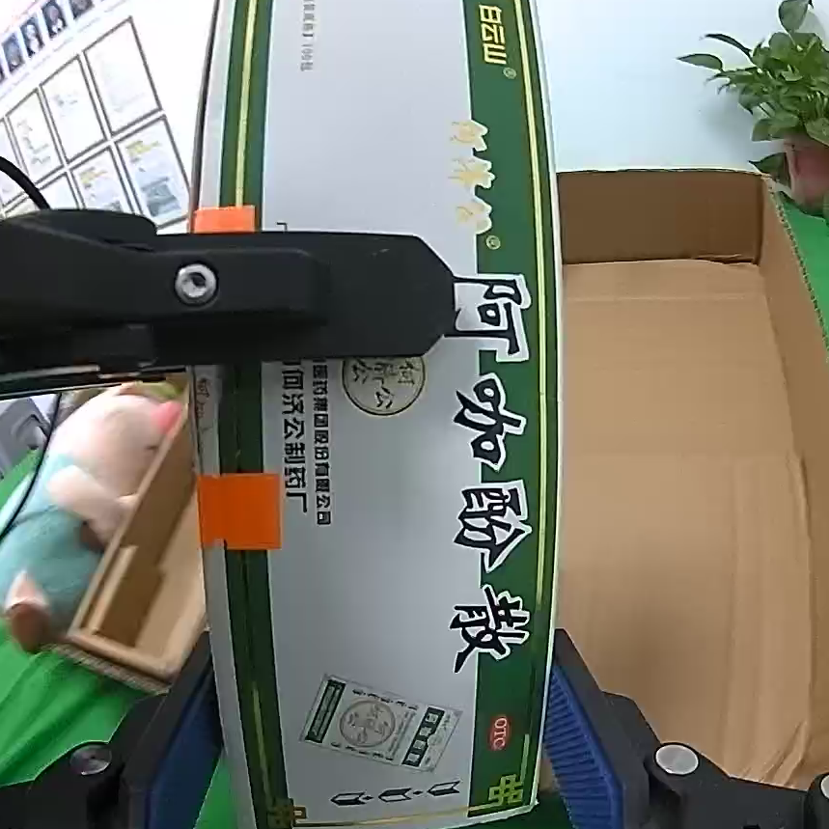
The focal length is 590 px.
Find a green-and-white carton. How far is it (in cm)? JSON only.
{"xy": [373, 84], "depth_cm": 8.6}
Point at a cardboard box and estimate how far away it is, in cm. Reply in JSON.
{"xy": [717, 576], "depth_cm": 21.8}
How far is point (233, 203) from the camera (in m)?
0.086
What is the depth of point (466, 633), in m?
0.105
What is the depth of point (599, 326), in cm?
32.6
